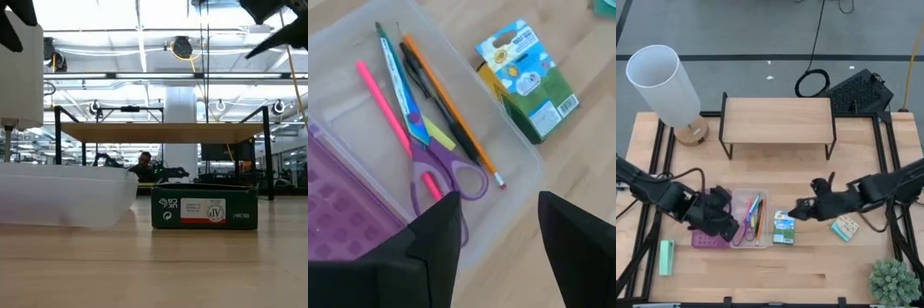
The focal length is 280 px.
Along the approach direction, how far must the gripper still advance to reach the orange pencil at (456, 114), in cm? ~16.9 centimetres.
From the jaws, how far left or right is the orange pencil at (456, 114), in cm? Left: 3.0 centimetres.
